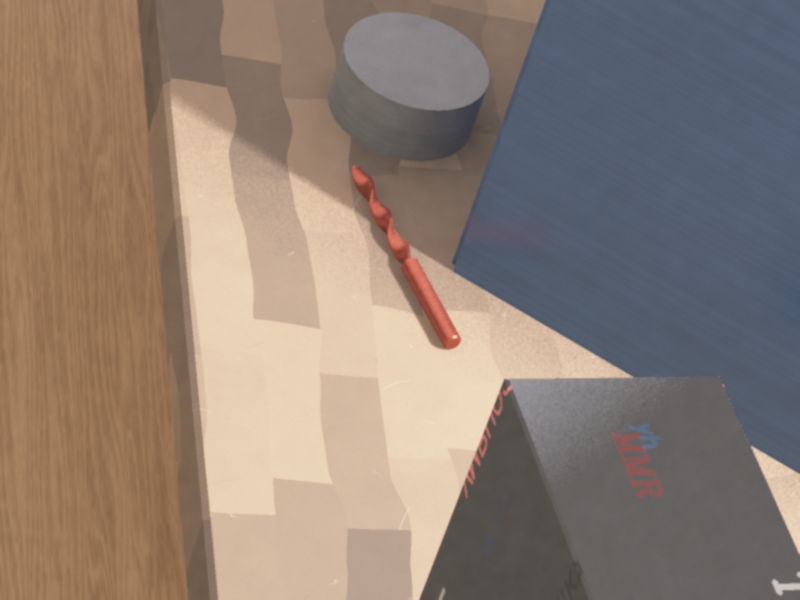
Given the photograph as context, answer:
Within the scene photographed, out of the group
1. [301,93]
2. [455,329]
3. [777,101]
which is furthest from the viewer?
[301,93]

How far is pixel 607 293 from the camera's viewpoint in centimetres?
108.8

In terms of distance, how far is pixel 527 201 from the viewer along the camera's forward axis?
1085 millimetres

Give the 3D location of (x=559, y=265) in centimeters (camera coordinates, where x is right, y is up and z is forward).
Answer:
(5.5, 1.2, 109.2)

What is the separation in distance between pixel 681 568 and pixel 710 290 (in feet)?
1.050

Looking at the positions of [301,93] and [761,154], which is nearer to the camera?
[761,154]

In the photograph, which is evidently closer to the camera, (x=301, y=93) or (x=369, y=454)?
(x=369, y=454)

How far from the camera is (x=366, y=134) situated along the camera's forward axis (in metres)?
1.153

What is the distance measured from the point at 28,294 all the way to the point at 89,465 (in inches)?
5.64

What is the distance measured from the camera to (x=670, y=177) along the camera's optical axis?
1.050m

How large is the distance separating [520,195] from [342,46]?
11.4 centimetres

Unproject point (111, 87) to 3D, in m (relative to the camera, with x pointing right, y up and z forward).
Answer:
(-0.192, 0.141, 2.113)

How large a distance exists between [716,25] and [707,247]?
0.275ft

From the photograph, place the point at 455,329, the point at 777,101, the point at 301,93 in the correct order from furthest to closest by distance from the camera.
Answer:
the point at 301,93
the point at 455,329
the point at 777,101

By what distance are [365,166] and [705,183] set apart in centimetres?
15.4

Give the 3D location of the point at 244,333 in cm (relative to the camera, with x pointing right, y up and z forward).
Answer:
(-5.2, -1.1, 106.8)

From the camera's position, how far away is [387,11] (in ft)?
3.998

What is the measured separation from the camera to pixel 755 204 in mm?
1038

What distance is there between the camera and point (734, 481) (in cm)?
78.1

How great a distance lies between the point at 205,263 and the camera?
1.088m

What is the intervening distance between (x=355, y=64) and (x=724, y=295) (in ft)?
0.566

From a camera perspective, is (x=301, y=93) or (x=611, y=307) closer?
(x=611, y=307)

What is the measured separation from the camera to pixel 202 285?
1.080 m
